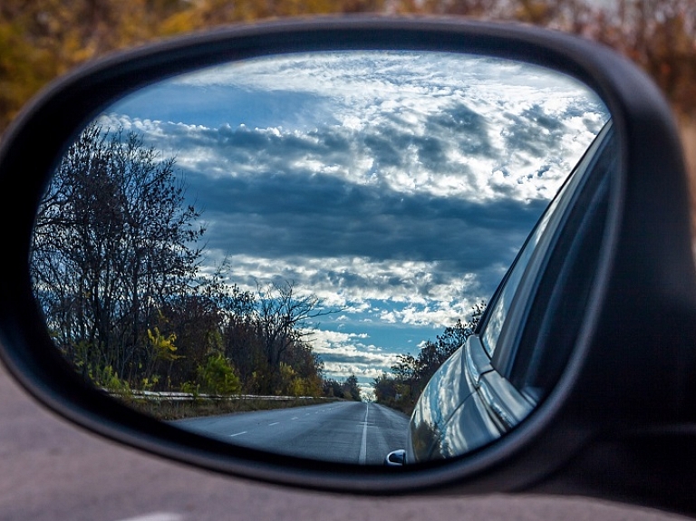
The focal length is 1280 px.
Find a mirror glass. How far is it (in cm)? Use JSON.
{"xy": [298, 236], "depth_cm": 36.1}
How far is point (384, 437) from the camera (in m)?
0.349
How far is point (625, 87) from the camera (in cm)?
32.4
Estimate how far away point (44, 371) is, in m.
0.413
